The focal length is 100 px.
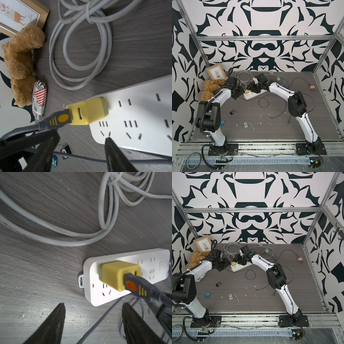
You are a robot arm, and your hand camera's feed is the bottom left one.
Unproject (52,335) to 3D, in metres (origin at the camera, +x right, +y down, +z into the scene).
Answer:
(-0.023, 0.052, 0.072)

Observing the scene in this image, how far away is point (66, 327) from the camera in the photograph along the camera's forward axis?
0.17 metres

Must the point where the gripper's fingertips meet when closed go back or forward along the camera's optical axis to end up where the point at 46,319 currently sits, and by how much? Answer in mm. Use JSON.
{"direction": "back", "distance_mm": 19}

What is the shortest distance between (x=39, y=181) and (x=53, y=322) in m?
0.15

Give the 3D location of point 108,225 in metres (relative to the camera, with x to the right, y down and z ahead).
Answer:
(0.040, -0.052, 0.160)

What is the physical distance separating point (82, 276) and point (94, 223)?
86 mm

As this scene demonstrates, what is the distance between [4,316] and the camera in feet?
0.44

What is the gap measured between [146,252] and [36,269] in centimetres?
20.4

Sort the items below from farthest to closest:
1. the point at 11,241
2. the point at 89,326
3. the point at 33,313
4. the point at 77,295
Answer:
the point at 89,326 > the point at 77,295 > the point at 33,313 > the point at 11,241

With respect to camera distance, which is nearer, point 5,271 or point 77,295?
point 5,271

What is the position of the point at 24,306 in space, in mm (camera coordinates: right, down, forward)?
(-85, 63, 141)

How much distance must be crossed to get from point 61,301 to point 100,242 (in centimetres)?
11.4

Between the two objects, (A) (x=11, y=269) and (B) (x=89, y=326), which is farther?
(B) (x=89, y=326)

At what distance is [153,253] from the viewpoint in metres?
0.20

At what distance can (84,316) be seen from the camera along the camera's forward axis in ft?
0.61

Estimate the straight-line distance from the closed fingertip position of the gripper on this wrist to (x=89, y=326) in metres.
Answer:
0.13

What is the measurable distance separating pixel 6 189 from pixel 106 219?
0.14 meters

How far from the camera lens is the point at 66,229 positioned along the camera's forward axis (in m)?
0.15

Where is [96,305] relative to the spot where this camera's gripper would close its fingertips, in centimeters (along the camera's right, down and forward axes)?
(1.1, 2.3, 5.9)

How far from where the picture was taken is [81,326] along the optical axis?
0.611ft

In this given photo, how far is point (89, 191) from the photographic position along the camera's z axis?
0.15m

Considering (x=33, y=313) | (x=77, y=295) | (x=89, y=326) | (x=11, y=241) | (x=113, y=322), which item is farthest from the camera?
(x=113, y=322)

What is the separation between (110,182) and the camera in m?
0.15

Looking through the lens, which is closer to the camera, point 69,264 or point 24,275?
point 24,275

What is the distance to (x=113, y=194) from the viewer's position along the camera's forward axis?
0.530 ft

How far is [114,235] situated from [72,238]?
0.09m

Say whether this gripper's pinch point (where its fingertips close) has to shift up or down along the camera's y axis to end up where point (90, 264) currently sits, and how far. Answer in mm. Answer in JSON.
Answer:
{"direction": "up", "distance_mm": 39}
